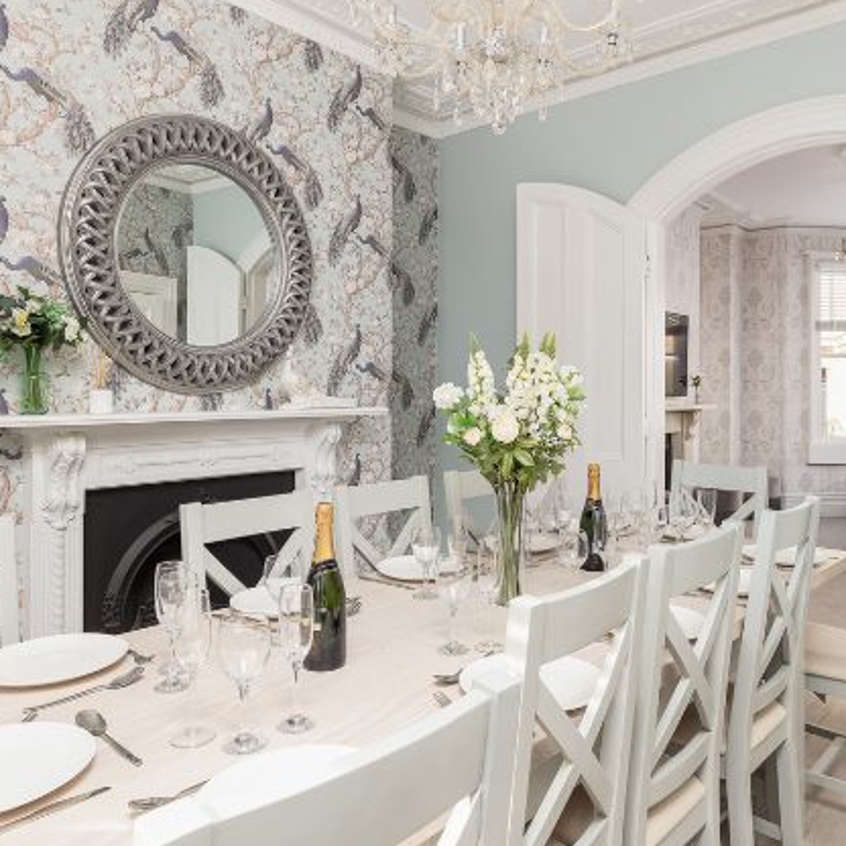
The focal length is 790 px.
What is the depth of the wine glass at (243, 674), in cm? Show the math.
Edges: (240, 611), (248, 755)
Actual span ≈ 21.8 cm
Span in pixels = sqrt((248 - 240)^2 + (755 - 611)^2) = 144 px
Distance = focal length * actual span / span in pixels = 790 * 21.8 / 144 = 119.6 cm
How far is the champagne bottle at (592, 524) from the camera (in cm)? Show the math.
Edges: (592, 462), (592, 572)
Actual span ≈ 32.2 cm
Span in pixels = 572 - 462 = 110 px
Distance = focal length * actual span / span in pixels = 790 * 32.2 / 110 = 231.3 cm
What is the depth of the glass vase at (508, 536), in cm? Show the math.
Edges: (510, 481), (510, 602)
Actual span ≈ 29.1 cm
Span in pixels = 602 - 481 = 121 px
Distance = focal length * actual span / span in pixels = 790 * 29.1 / 121 = 190.0 cm
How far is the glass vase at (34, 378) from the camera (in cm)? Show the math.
Edges: (33, 343), (32, 414)
Actual span ≈ 23.8 cm
Span in pixels = sqrt((33 - 32)^2 + (414 - 343)^2) = 71 px
Distance = focal length * actual span / span in pixels = 790 * 23.8 / 71 = 264.8 cm
